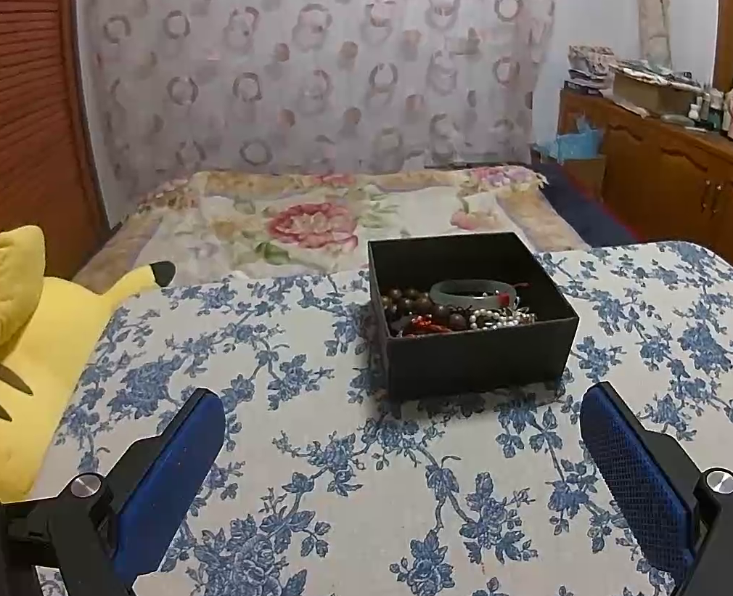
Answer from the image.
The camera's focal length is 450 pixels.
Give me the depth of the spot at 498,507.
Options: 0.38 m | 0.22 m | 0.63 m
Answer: 0.22 m
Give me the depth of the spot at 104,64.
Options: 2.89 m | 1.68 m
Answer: 1.68 m
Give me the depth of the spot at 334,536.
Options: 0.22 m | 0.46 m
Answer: 0.22 m
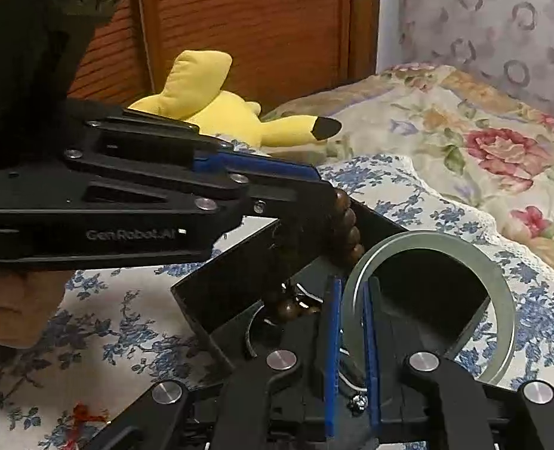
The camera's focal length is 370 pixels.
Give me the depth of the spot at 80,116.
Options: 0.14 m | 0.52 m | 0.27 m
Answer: 0.14 m
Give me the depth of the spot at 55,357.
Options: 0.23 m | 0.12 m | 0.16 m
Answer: 0.23 m
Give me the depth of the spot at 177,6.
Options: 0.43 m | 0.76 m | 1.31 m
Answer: 0.76 m
